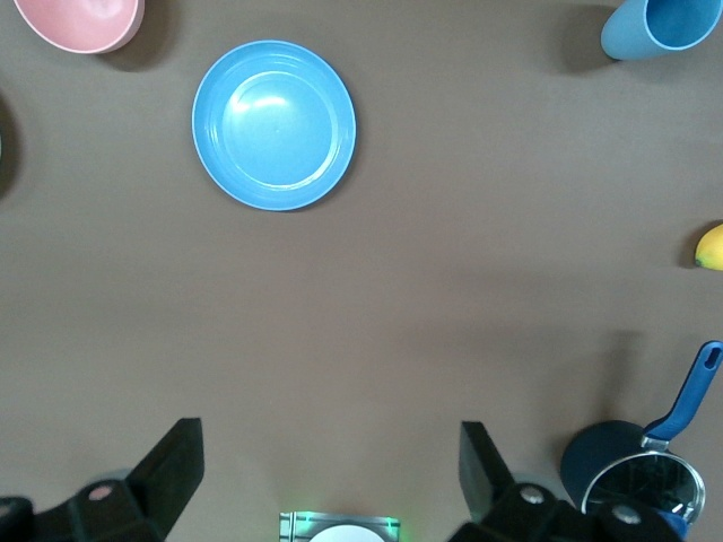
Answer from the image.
The real-world width of the blue plate is close to 20.0 cm.
Between the blue-handled pan at (639, 474) and the blue plate at (275, 124), the distance is 68.3 cm.
As far as I can tell, the blue-handled pan is 60.3 cm from the camera.
